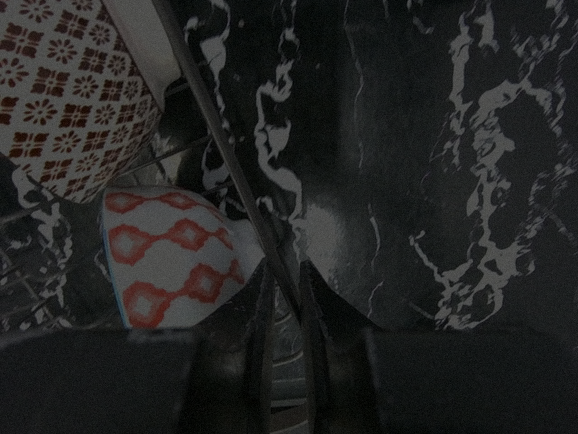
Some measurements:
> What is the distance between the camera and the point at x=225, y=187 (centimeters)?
Approx. 23.7 cm
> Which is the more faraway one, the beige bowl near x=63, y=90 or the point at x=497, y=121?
The point at x=497, y=121
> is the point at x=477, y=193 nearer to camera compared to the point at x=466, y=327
Yes
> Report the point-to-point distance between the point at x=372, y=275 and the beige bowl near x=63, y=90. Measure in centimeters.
Approx. 21.4 cm
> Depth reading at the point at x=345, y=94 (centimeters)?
Approx. 21.6 cm
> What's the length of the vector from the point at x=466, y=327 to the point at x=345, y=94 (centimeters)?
Approx. 20.1 cm
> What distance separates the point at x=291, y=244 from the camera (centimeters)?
Approx. 25.2 cm
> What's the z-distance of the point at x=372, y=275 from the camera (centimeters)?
Approx. 26.1 cm
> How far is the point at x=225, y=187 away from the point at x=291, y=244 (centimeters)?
Approx. 6.1 cm
